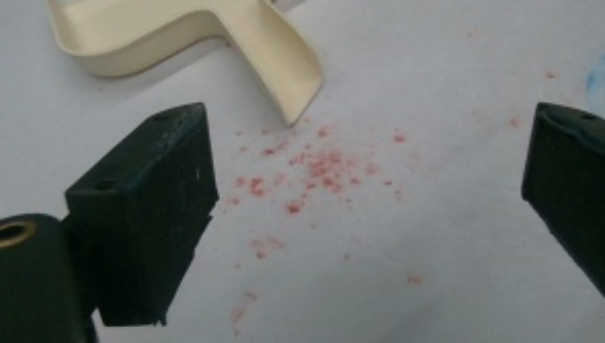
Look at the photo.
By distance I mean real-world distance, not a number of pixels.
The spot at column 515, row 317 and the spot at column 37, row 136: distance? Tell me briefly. approx 23 cm
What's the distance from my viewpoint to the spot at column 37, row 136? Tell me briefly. It's 24 cm away.
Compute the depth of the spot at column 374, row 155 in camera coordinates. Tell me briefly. Close to 18 cm.
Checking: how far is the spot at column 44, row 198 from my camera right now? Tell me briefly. I'd say 21 cm.
